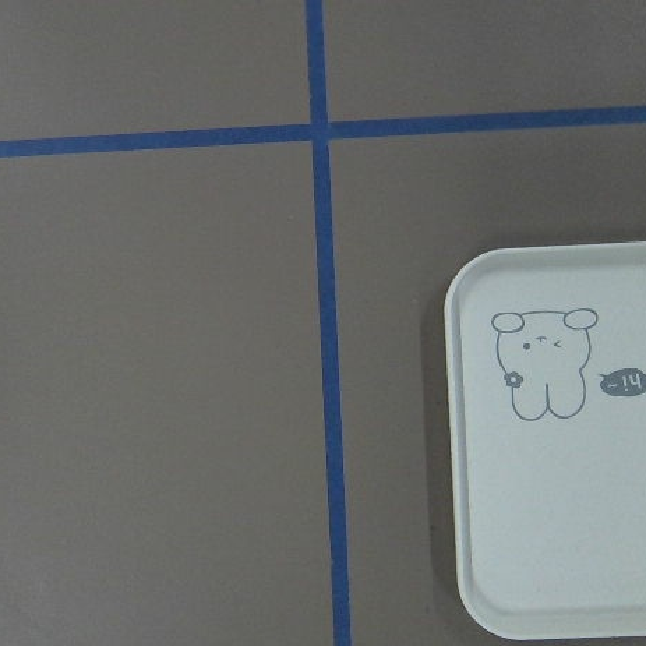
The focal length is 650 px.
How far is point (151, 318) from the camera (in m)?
0.38
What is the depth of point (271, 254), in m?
0.38
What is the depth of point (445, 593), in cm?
37.3
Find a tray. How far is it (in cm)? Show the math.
Pixel: (565, 546)
Opposite edges: (560, 246), (560, 638)
Size in pixels = 638 − 246 = 392 px
Physical size ≈ 22.1 cm
Distance from the camera = focal length × physical size / size in pixels = 650 × 22.1 / 392 = 36.6 cm
